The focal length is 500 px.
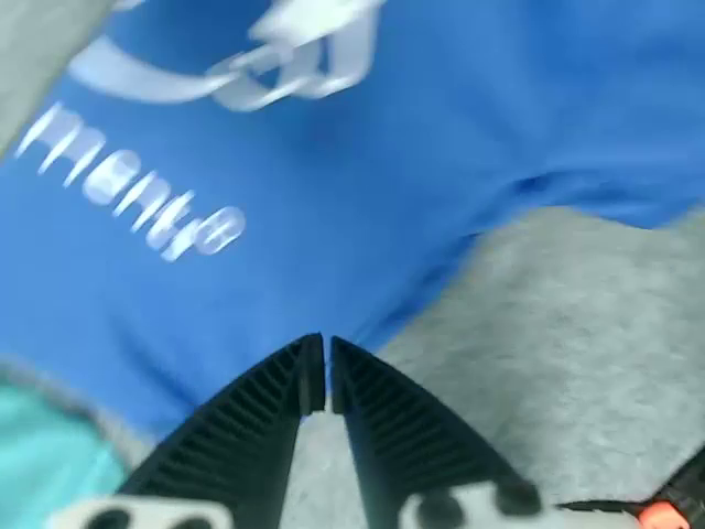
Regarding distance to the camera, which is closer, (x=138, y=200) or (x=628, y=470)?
(x=138, y=200)

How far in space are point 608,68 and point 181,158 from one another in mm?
160

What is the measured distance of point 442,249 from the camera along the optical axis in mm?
200

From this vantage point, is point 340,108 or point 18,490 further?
point 18,490

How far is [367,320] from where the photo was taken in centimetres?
21.3

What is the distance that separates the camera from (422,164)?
0.19m

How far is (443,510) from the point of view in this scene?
0.240 ft

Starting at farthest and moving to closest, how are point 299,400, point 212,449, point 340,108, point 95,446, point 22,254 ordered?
1. point 95,446
2. point 22,254
3. point 340,108
4. point 299,400
5. point 212,449

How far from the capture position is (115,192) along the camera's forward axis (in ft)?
0.64

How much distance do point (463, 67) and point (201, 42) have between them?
3.64 inches

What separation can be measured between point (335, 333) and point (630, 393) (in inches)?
5.38

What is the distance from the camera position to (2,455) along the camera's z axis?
210mm

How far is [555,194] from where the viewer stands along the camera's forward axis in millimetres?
192

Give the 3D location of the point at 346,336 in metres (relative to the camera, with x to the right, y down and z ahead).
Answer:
(-0.002, 0.031, 0.215)

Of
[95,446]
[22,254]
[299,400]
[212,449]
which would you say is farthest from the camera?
[95,446]

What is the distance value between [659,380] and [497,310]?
0.08 m

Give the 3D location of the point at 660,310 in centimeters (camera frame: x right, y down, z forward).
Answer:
(13.1, 1.9, 21.1)

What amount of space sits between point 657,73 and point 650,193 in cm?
4.4

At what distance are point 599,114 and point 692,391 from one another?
0.14 meters

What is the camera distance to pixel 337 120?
0.18 m

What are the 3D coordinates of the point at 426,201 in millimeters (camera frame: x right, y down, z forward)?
(29, -25, 193)

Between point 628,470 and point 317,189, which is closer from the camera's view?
point 317,189

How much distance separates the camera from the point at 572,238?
7.89 inches
